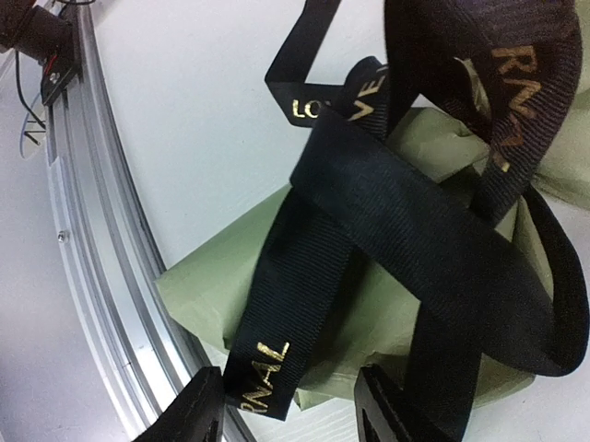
Compute the depth of the spot at (253, 153) in camera coordinates.
188 millimeters
How far do you reckon the spot at (456, 149) is from the spot at (166, 60)?
241 millimeters
Check which of the spot at (320, 366) and the spot at (166, 60) is farther from the camera.
the spot at (166, 60)
Straight-line distance, the spot at (253, 153) to the spot at (450, 282)?
144 millimeters
How much extra depth does the spot at (449, 147) have over the spot at (450, 282)?
22 millimeters
From the camera's point of view, is the spot at (456, 149) more than 200 millimeters away?
no
